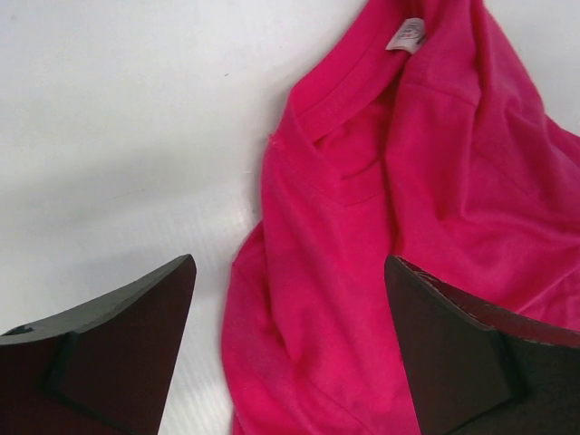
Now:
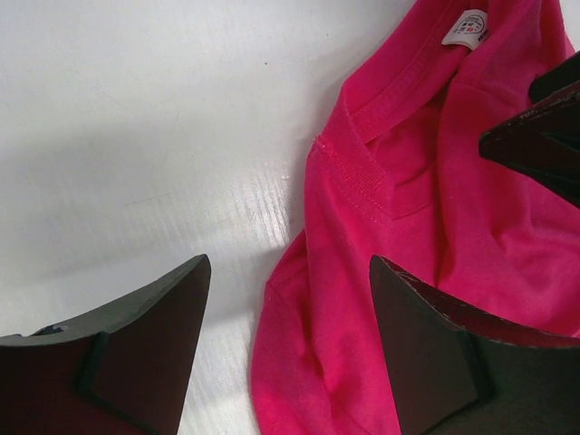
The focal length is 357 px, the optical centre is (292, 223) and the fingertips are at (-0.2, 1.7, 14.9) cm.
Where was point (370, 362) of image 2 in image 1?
[328, 332]
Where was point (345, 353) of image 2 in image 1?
[305, 325]
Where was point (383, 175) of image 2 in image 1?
[330, 168]
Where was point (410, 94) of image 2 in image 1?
[355, 96]
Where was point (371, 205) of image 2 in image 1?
[322, 194]
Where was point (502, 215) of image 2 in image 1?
[446, 200]
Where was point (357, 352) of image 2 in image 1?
[316, 324]
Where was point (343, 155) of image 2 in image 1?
[292, 151]
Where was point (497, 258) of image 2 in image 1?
[443, 240]
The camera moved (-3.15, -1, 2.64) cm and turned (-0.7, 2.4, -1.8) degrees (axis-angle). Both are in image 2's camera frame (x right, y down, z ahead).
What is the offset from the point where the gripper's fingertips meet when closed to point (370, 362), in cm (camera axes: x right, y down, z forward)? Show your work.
In image 1: (328, 332)
Lens distortion: small
Corrected for the turn = (328, 332) rotated by (0.7, -2.4, 1.8) degrees = (310, 328)
Shift in x = 310 - 370 = -60 px
Pixels from centre = 310 - 292 = 18 px
Depth = (focal length · move right - pixels from centre · move ahead) / shift = (357 · (-3.15) - 18 · 2.64) / (-60) = (-1124.55 - 47.52) / (-60) = -1172.07 / (-60) = 19.5 cm
Right of the camera = (x - centre x) · depth / focal length = (370 - 292) · 19.5 / 357 = 4.3 cm
Down from the camera = (y - centre y) · depth / focal length = (362 - 223) · 19.5 / 357 = 7.6 cm
Offset = (right, down, depth) - fingertips = (4.3, 7.6, 19.5) - (-0.2, 1.7, 14.9) = (4.5, 5.9, 4.6) cm
Between the fingers? no
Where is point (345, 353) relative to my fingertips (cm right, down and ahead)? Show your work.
In image 1: (305, 325)
Lens distortion: small
Corrected for the turn = (305, 325) rotated by (0.7, -2.4, 1.8) degrees = (287, 320)
Shift in x = 287 - 345 = -58 px
Pixels from centre = 287 - 292 = -5 px
Depth = (focal length · move right - pixels from centre · move ahead) / shift = (357 · (-3.15) - (-5) · 2.64) / (-58) = (-1124.55 - (-13.2)) / (-58) = -1111.35 / (-58) = 19.2 cm
Right of the camera = (x - centre x) · depth / focal length = (345 - 292) · 19.2 / 357 = 2.9 cm
Down from the camera = (y - centre y) · depth / focal length = (353 - 223) · 19.2 / 357 = 7.0 cm
Offset = (right, down, depth) - fingertips = (2.9, 7.0, 19.2) - (-0.2, 1.7, 14.9) = (3.1, 5.3, 4.3) cm
Between the fingers? no
